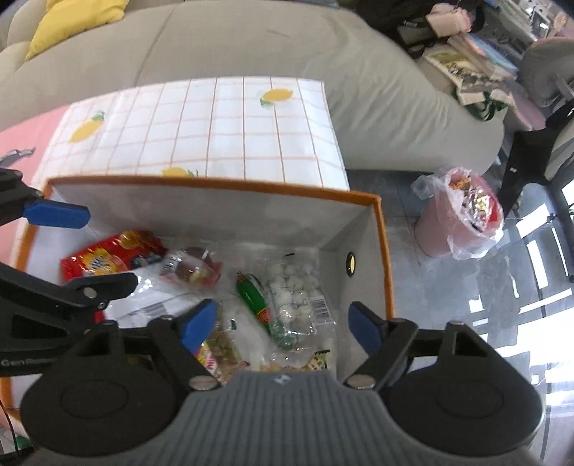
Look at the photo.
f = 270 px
the spot at <243, 300> distance from viewpoint (cm) ... 25.1
camera-to-metal eyelet at <351, 264> distance (cm) ... 24.3
nearer the camera, the spot at <294, 143> or the spot at <278, 20> ... spot at <294, 143>
